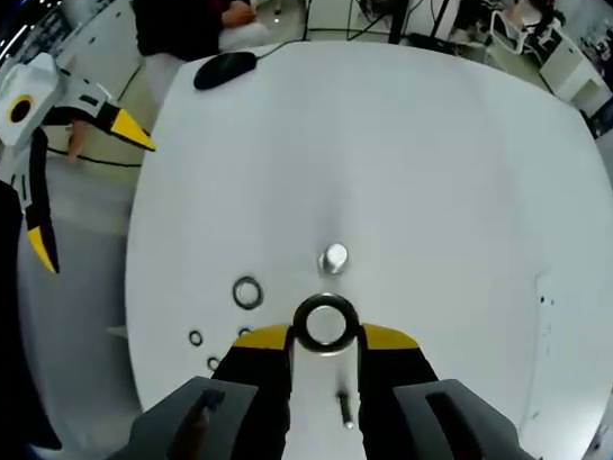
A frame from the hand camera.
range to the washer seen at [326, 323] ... 22.7cm
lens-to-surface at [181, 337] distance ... 22.9cm
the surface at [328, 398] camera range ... 20.5cm
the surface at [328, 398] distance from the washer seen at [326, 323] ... 8.7cm
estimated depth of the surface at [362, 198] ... 25.6cm
